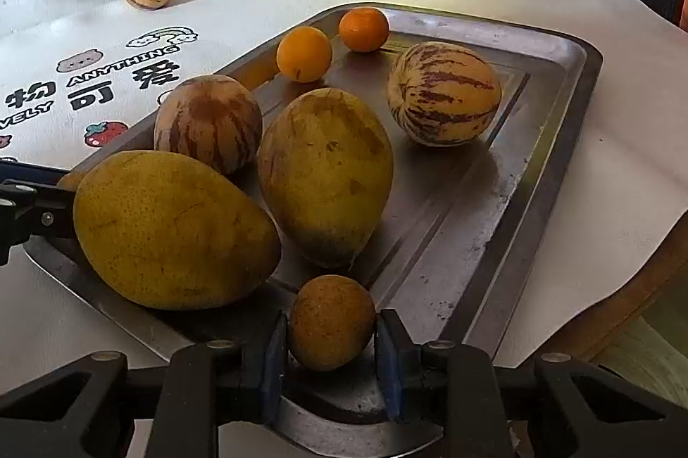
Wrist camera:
To reach the small orange fruit located at [303, 50], does the metal tray located at [451, 250] need to go left or right, judging by the image? Answer: left
In the photo, is the metal tray located at [451, 250] further right or further left than the small brown round fruit located at [334, 310]? Answer: right
Is the small orange fruit located at [303, 50] narrow enough for fingers limited to a 6.9cm opening? Answer: yes
Answer farther or closer: relative to the camera, which way must the small brown round fruit located at [334, 310] move to reach the metal tray located at [451, 250]? Answer: farther
To drag the small brown round fruit located at [334, 310] across to the small orange fruit located at [303, 50], does it go up or down in the image? Answer: up
Is the small orange fruit located at [303, 50] farther from the camera than the metal tray located at [451, 250]? Answer farther if so, closer if not. Answer: farther
